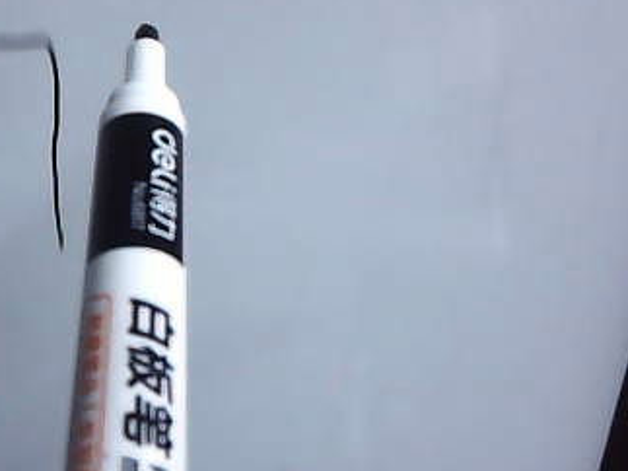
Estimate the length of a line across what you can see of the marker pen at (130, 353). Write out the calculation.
Real size: about 1.4 cm
Edge pixels: (77, 347), (185, 360)
Size in the image = sqrt((185 - 77)^2 + (360 - 347)^2) = 109 px
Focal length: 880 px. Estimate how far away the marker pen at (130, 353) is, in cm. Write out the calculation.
Depth = focal length * real size / size in the image = 880 * 1.4 / 109 = 11.3 cm
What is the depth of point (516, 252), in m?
0.41
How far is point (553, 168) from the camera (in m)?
0.40
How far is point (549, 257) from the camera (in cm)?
41.2
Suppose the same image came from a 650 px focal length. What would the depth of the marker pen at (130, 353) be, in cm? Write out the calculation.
Depth = focal length * real size / size in the image = 650 * 1.4 / 109 = 8.3 cm
